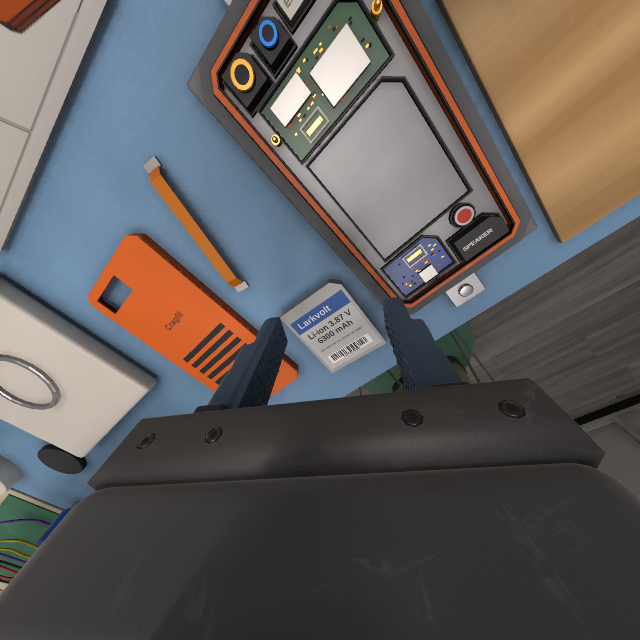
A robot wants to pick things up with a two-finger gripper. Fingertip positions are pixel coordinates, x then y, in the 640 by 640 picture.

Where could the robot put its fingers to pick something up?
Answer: [[301, 288], [362, 361]]

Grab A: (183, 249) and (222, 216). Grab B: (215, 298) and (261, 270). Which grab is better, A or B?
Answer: A

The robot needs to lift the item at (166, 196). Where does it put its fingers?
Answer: [[184, 243], [217, 220]]

